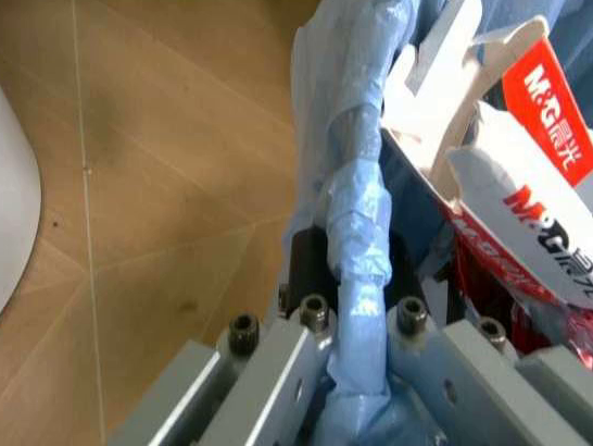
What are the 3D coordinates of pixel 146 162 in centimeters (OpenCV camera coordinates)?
(-20.5, -6.2, 48.9)

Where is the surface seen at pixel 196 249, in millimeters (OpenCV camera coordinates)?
(-127, 25, 454)

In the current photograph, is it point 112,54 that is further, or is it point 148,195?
point 112,54

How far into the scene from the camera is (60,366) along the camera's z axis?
0.378 metres

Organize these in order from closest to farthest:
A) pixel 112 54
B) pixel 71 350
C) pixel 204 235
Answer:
pixel 71 350
pixel 204 235
pixel 112 54

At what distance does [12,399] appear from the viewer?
36.0 cm

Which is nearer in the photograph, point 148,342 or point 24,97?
point 148,342

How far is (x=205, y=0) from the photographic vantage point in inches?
24.93

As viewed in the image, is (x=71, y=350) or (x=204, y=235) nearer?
(x=71, y=350)

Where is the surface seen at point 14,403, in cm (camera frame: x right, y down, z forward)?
(-27.9, 13.4, 35.9)

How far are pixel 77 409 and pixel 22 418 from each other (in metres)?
0.048

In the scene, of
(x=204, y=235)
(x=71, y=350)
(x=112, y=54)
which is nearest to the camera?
(x=71, y=350)

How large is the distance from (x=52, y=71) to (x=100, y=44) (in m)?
0.074

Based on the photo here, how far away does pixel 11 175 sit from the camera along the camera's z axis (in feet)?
1.232

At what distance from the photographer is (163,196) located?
47.4 centimetres

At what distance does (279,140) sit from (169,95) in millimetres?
173

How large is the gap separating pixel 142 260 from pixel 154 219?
0.147ft

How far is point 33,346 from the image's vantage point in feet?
1.249

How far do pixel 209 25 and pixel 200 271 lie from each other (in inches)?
13.64

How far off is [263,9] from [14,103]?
40.2cm

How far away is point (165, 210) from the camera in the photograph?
46.7 cm

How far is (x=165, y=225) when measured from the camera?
0.459 m

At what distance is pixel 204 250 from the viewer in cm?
45.5
